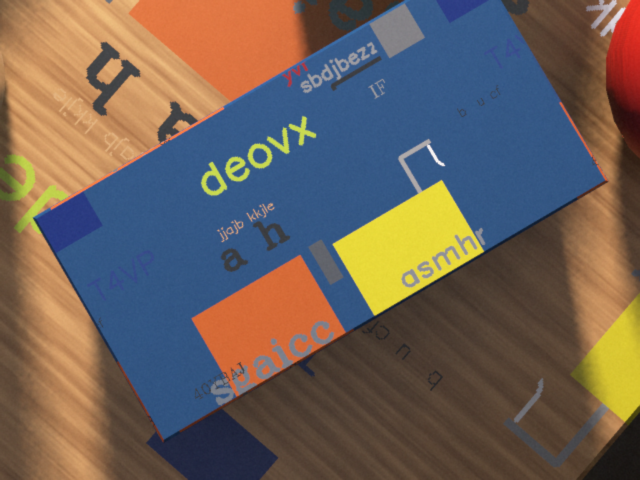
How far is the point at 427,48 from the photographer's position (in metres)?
0.32

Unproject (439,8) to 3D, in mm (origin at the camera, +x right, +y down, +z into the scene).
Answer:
(31, -60, 322)

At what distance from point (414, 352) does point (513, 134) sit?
9.8cm

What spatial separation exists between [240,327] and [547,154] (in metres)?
0.09

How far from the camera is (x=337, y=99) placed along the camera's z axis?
0.32 meters

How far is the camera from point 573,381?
39.3cm

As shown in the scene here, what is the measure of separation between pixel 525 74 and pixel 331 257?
0.07 meters

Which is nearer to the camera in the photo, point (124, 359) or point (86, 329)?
point (124, 359)

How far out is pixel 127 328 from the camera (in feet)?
1.05

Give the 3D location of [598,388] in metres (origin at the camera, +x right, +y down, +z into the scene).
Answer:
(0.088, 0.047, 0.393)

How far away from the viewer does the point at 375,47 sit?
32.1cm

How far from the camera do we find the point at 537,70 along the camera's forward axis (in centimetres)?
32.1

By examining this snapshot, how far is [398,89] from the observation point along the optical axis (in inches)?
12.63

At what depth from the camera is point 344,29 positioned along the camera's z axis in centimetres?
39.7

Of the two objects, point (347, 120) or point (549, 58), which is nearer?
point (347, 120)

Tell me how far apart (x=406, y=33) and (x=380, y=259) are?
0.06 m
